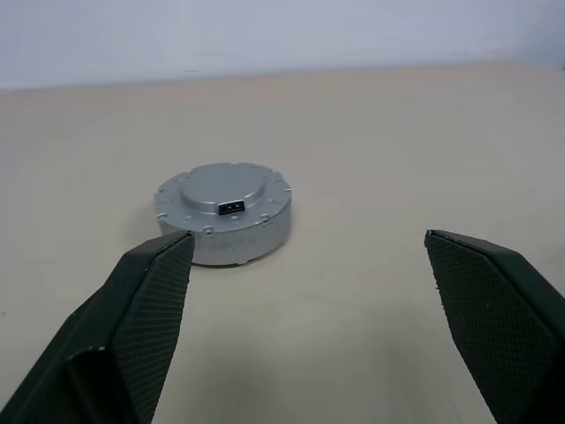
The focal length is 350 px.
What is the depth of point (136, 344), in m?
0.062
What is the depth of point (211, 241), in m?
0.201
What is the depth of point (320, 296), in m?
0.182
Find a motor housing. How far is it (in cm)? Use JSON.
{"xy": [222, 215], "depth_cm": 20.7}
